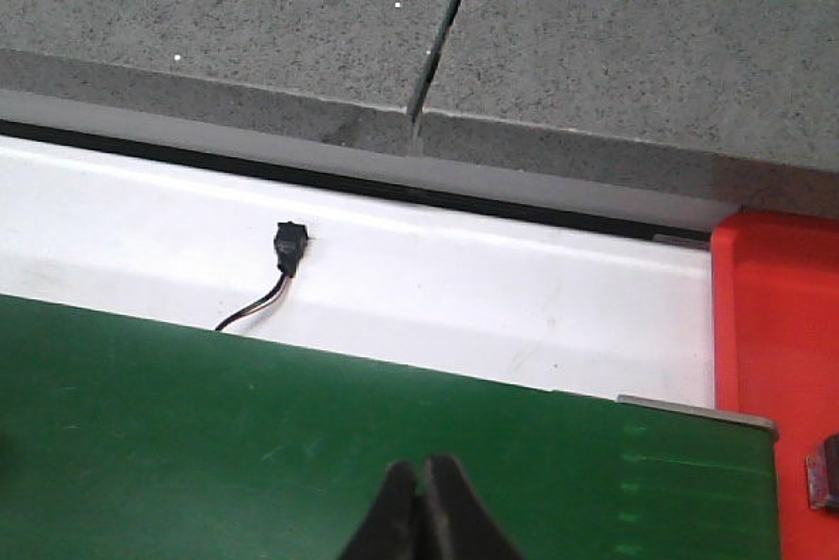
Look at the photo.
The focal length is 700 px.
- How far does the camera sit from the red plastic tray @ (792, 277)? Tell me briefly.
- In camera coordinates, the red plastic tray @ (792, 277) has a depth of 48.0 cm.
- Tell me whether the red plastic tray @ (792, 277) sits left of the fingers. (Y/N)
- N.
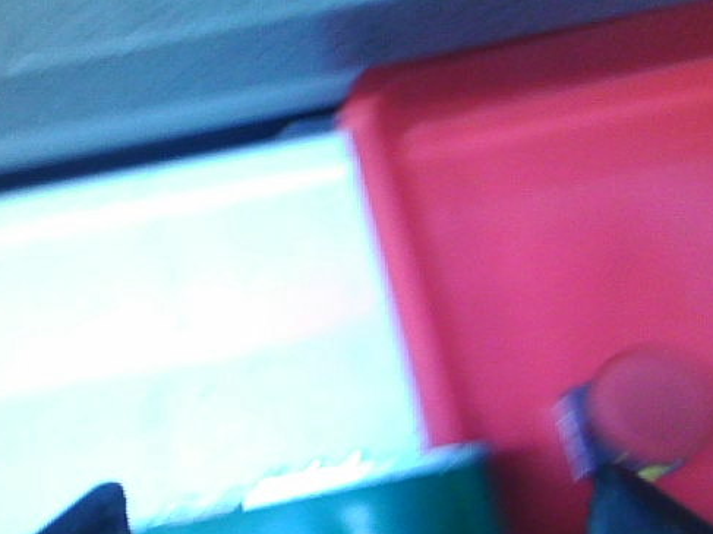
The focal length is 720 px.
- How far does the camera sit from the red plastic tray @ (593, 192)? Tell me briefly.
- In camera coordinates, the red plastic tray @ (593, 192) has a depth of 32.0 cm.
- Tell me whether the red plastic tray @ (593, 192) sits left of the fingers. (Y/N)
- N.
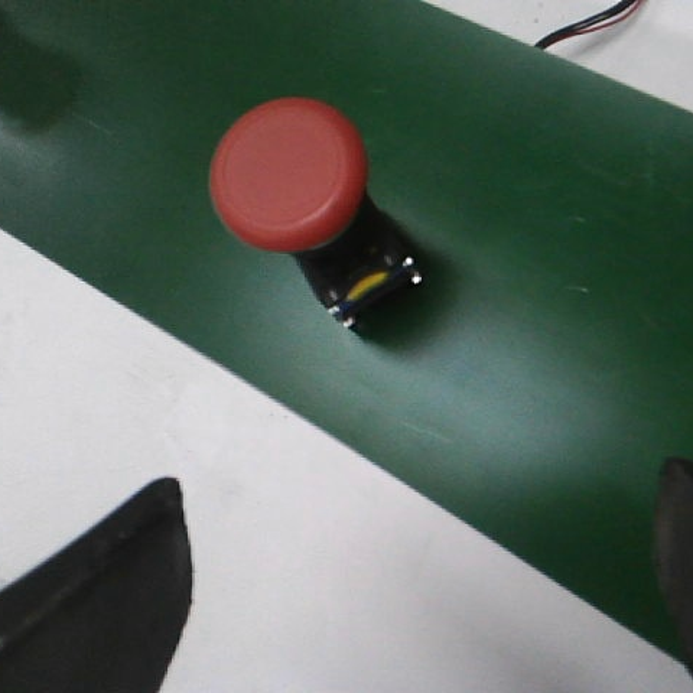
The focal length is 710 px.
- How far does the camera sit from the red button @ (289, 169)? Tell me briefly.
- In camera coordinates, the red button @ (289, 169) has a depth of 15.9 cm.
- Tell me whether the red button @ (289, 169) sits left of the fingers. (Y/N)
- Y.
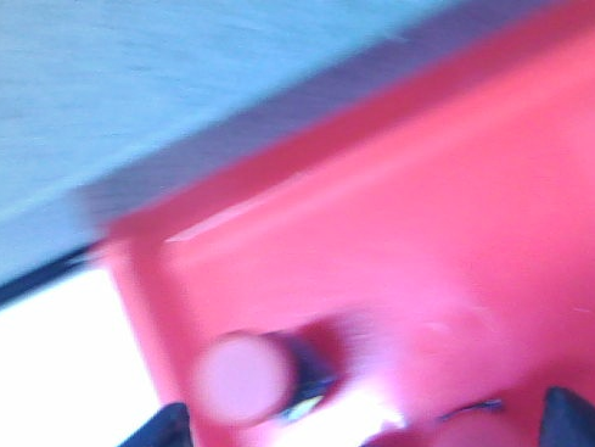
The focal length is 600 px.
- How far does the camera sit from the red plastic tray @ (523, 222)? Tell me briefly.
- In camera coordinates, the red plastic tray @ (523, 222) has a depth of 30.1 cm.
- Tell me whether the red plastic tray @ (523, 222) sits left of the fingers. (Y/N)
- N.
